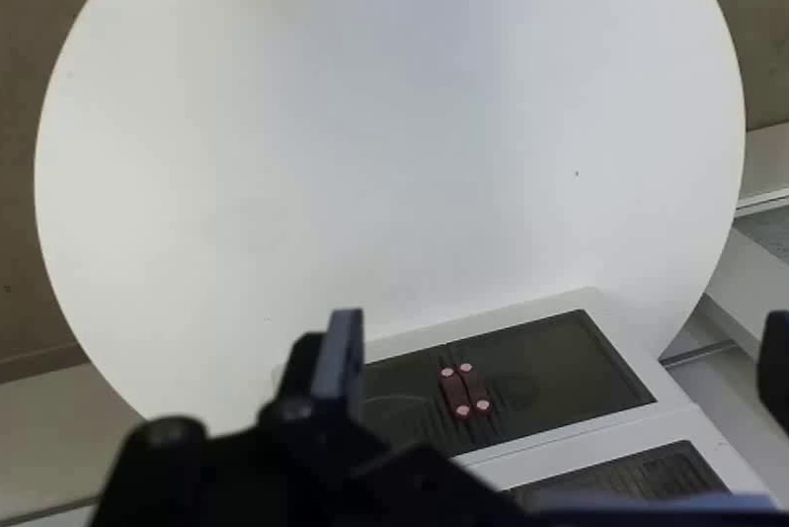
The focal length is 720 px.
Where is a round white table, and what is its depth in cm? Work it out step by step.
Pixel: (382, 114)
Edges: (36, 194), (738, 194)
Size in pixels = 738 - 36 = 702 px
True size ≈ 90.7 cm
Depth = focal length * true size / size in pixels = 720 * 90.7 / 702 = 93.0 cm
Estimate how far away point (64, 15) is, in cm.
143.5
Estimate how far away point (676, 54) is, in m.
0.889
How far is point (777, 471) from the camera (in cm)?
108.6
